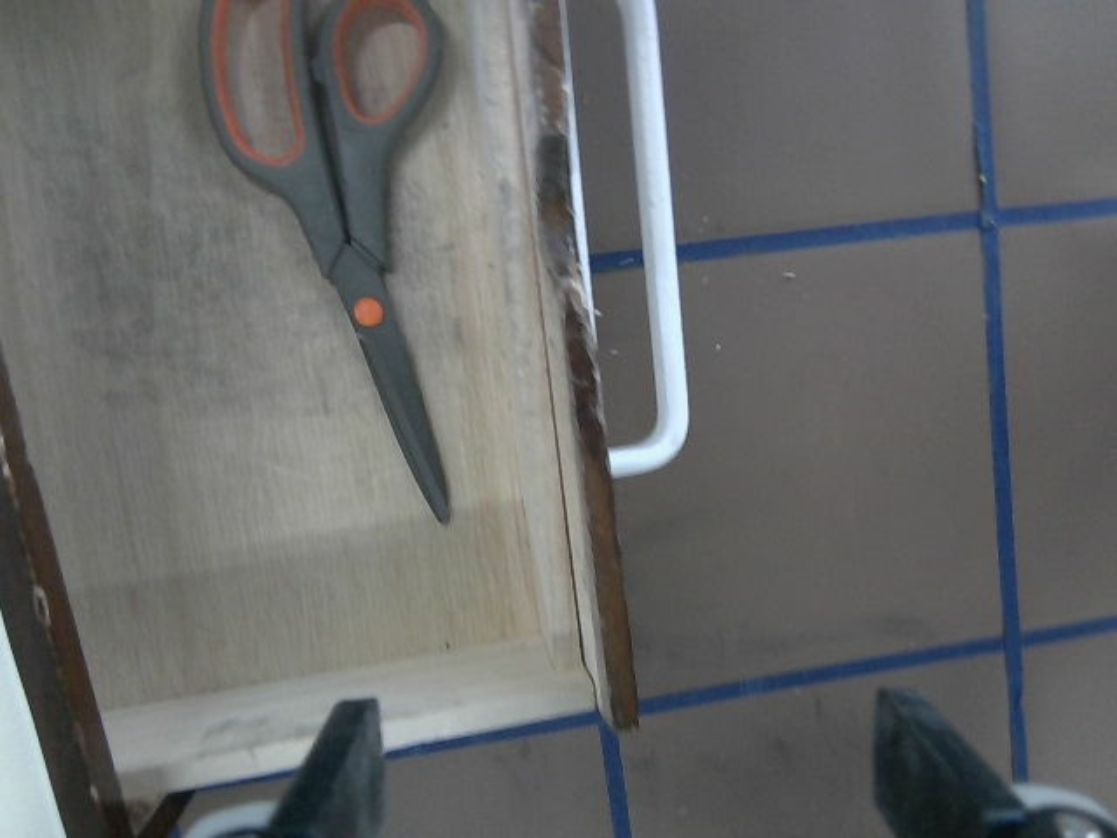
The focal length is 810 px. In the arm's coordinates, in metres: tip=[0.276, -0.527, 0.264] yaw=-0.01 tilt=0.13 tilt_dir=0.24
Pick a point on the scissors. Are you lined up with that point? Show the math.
Scissors: pixel (332, 175)
Going straight down, the gripper lands at: (559, 572)
Offset right in the image ≈ -0.071 m
Offset up in the image ≈ 0.133 m
Image right, in the arm's axes = (cos(yaw), sin(yaw)) = (cos(-0.01), sin(-0.01)) = (1.000, -0.010)
Image up, in the arm's axes = (-sin(yaw), cos(yaw)) = (0.010, 1.000)
Move = offset right × image right + offset up × image up = -0.071 × (1.000, -0.010) + 0.133 × (0.010, 1.000) = (-0.070, 0.134) m
New position = tip + move = (0.276, -0.527) + (-0.070, 0.134) = (0.206, -0.393) m
Length of the move = √((-0.070)² + 0.134²) = 0.151 m
Lined up (within 0.02 m)? 0.151 ≥ 0.02, so no
